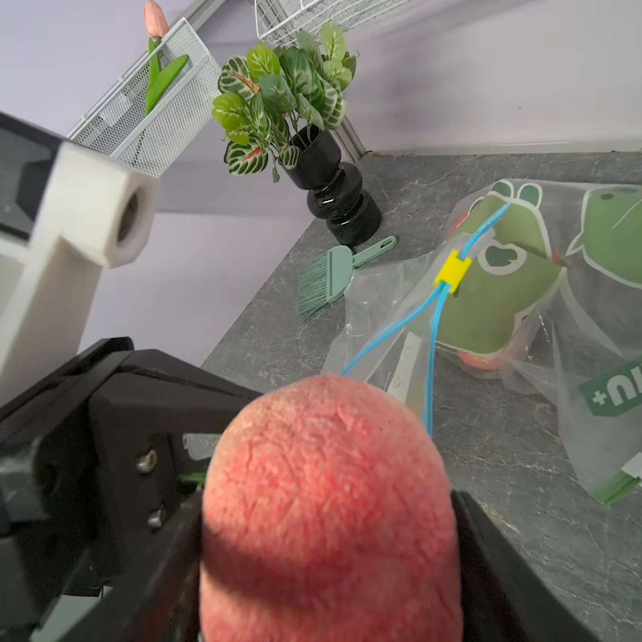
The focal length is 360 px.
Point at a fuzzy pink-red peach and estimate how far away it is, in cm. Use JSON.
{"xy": [328, 488], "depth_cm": 7.3}
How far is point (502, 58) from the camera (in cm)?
47.4
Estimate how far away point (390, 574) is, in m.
0.071
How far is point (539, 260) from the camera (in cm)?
31.8
